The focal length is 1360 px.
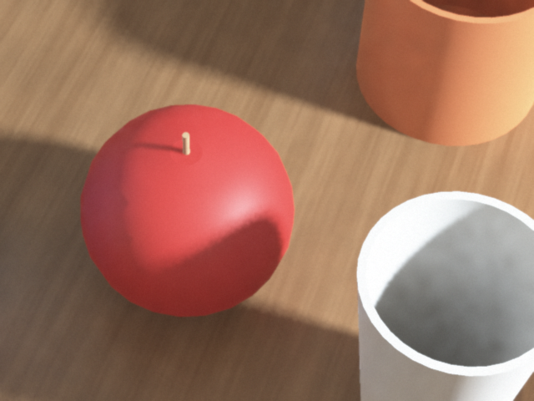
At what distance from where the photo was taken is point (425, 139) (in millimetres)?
595

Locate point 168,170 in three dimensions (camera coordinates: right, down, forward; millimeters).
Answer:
(-36, -11, 491)

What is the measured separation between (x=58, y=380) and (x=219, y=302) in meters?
0.073

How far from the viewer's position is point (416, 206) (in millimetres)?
457

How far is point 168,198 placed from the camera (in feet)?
1.597

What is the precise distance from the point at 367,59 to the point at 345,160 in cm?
4.5

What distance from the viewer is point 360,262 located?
0.443m

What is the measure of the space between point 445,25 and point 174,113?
0.114 metres

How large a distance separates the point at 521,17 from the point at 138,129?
15.7 cm

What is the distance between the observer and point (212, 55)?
0.620m

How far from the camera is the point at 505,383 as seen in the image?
434 millimetres

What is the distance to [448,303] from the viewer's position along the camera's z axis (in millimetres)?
503

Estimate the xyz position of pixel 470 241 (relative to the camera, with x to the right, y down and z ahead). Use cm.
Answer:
(7.1, 1.4, 47.4)

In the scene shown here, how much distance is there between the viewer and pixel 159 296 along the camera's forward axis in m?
0.501

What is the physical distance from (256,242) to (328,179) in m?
0.094

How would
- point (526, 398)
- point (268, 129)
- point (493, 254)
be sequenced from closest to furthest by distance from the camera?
point (493, 254), point (268, 129), point (526, 398)

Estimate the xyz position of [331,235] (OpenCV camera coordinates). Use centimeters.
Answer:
(2.7, 1.4, 56.7)

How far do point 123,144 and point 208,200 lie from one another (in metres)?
0.041

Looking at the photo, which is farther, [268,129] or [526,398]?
[526,398]

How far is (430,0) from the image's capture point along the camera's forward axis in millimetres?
634

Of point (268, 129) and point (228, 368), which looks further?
point (268, 129)

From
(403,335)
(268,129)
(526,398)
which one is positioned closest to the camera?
(403,335)
